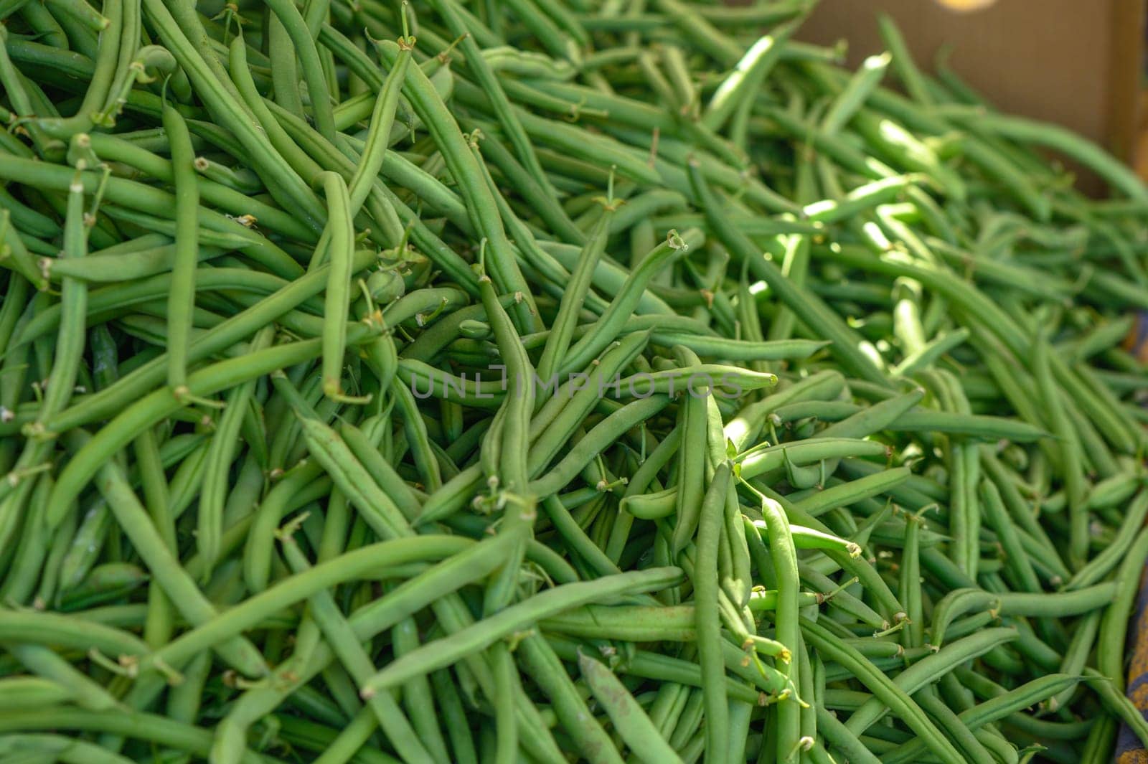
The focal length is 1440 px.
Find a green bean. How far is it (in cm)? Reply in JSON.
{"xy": [514, 623], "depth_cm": 47.7}
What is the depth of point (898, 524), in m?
0.601
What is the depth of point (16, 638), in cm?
44.6
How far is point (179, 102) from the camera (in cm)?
55.4
